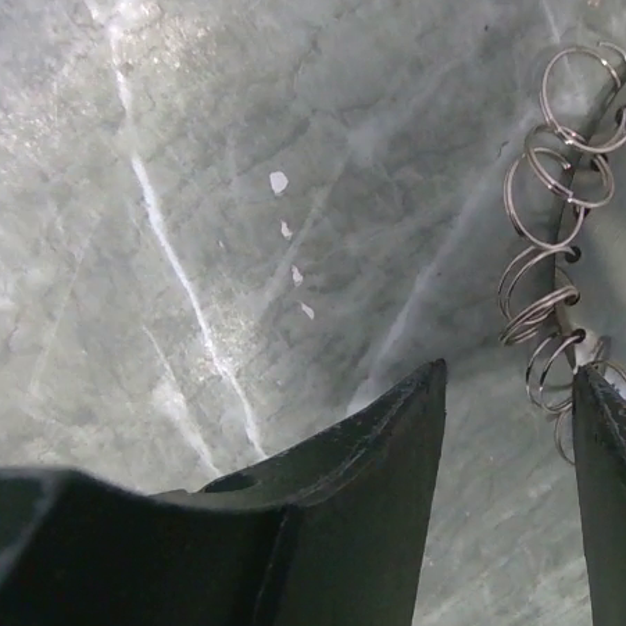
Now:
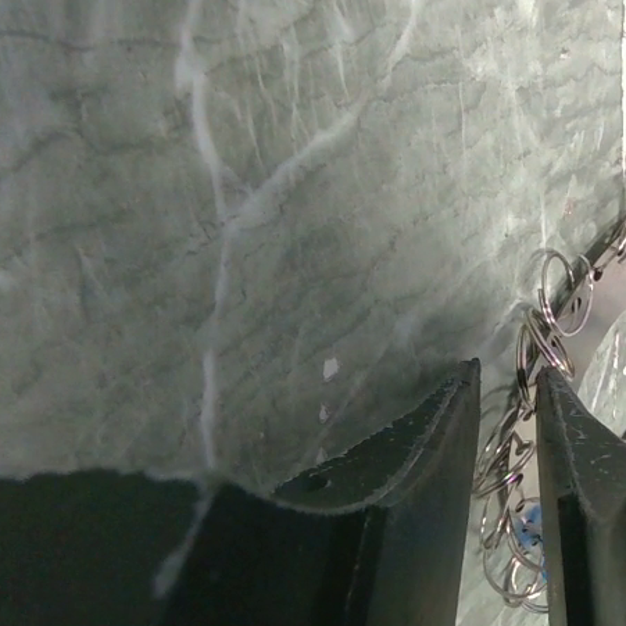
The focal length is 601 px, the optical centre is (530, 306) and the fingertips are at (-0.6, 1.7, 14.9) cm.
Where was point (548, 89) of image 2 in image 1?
out of view
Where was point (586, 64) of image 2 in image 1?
out of view
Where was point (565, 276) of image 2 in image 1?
[609, 83]
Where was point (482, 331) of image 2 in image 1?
[481, 153]
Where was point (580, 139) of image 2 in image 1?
out of view
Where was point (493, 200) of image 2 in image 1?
out of view
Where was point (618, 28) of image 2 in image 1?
out of view
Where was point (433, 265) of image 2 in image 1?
[381, 69]
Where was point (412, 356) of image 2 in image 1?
[384, 176]
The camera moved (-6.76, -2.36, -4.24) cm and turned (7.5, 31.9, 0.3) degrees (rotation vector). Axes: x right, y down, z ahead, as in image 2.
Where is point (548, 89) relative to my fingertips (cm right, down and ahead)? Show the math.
Same point in image 1: out of view, so can't triangulate
Estimated depth ≈ 14.0 cm
Right of the camera = (x - centre x) · depth / focal length = (548 - 530) · 14.0 / 601 = 0.4 cm
Down from the camera = (y - centre y) · depth / focal length = (89 - 306) · 14.0 / 601 = -5.1 cm
Offset = (right, down, depth) - fingertips = (0.4, -5.1, 14.0) - (-0.6, 1.7, 14.9) = (1.0, -6.8, -0.9) cm
Between the fingers? no
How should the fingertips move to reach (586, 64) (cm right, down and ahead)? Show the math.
Same point in image 1: out of view, so can't triangulate
Estimated depth ≈ 14.7 cm
Right of the camera = (x - centre x) · depth / focal length = (586 - 530) · 14.7 / 601 = 1.4 cm
Down from the camera = (y - centre y) · depth / focal length = (64 - 306) · 14.7 / 601 = -5.9 cm
Offset = (right, down, depth) - fingertips = (1.4, -5.9, 14.7) - (-0.6, 1.7, 14.9) = (2.0, -7.6, -0.2) cm
Between the fingers? no
